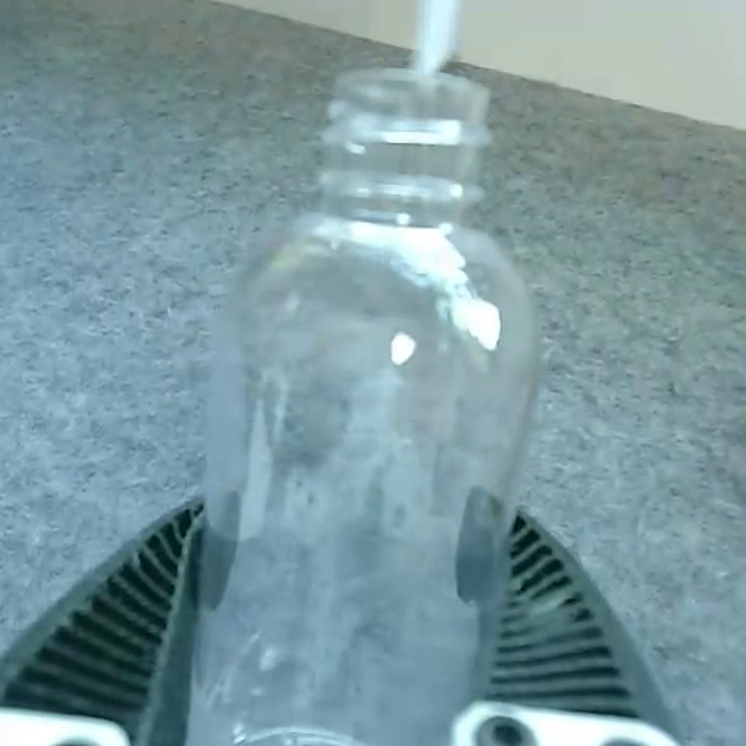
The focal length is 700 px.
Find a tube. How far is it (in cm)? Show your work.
Pixel: (435, 31)
Endpoints: (419, 34), (459, 39)
Size in pixels = √((459 - 419)² + (39 - 34)²) = 40 px
Actual size ≈ 2.6 cm
Distance from the camera = focal length × actual size / size in pixels = 700 × 2.6 / 40 = 45.5 cm
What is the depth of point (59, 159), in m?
0.362
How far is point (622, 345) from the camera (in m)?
0.261
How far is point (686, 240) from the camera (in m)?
0.305
